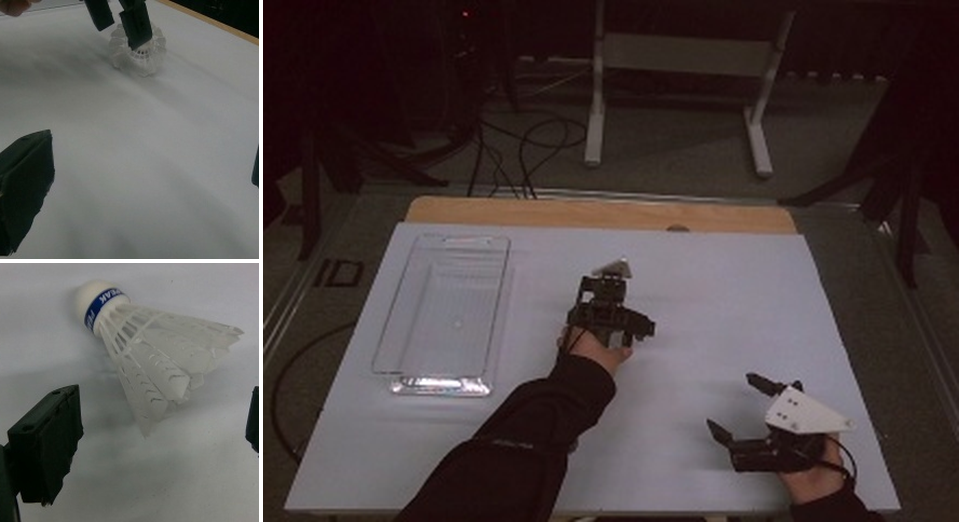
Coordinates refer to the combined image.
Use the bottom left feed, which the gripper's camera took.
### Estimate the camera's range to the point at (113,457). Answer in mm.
132 mm

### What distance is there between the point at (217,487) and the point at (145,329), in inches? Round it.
4 in

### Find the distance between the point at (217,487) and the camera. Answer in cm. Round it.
14 cm

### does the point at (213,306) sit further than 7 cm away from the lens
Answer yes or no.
yes

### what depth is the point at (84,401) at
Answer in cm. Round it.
13 cm

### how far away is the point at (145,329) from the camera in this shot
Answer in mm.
100 mm

